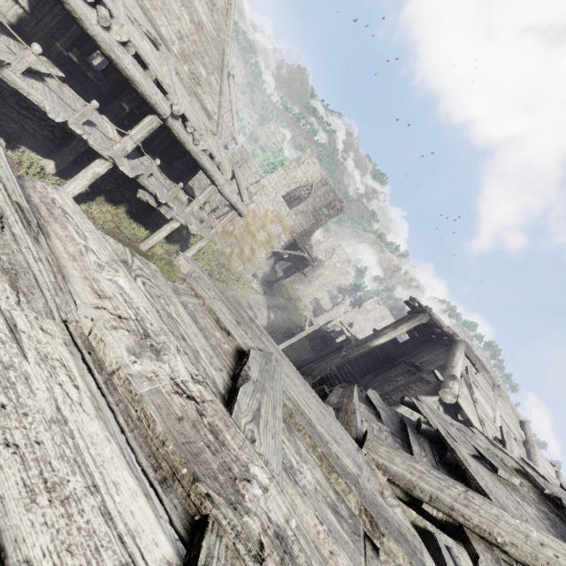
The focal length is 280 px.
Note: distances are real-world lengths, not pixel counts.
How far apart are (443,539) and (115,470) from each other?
31.7 feet

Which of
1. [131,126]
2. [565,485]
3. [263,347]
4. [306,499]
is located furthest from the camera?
[131,126]

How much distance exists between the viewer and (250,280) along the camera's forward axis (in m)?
28.5

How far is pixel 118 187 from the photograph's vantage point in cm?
1269

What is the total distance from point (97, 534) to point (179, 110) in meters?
10.9

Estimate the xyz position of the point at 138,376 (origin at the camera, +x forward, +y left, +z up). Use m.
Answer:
(1.31, 0.67, -0.43)

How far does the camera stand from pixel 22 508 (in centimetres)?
76

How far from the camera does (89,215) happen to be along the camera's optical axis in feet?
36.6

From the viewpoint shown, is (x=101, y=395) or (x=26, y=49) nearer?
(x=101, y=395)

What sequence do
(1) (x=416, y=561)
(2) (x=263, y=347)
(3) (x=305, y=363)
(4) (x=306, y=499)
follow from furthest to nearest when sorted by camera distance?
(3) (x=305, y=363) → (2) (x=263, y=347) → (1) (x=416, y=561) → (4) (x=306, y=499)

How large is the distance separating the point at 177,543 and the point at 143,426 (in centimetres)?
44

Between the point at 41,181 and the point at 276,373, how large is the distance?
2.47 meters

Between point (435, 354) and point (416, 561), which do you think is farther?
point (435, 354)

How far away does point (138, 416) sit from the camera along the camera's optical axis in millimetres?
1231

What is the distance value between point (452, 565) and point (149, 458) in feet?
22.5

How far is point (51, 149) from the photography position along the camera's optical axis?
32.9 ft

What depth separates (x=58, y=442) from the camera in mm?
936

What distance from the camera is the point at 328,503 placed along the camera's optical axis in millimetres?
2037

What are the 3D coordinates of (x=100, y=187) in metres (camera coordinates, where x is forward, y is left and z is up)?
(12.30, 7.94, 4.13)

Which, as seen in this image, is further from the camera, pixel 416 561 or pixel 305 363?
pixel 305 363

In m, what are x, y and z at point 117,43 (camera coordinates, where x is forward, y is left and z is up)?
(7.26, 4.25, 6.14)

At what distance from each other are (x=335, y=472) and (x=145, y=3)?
12.9 m

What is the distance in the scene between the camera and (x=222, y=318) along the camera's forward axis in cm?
289
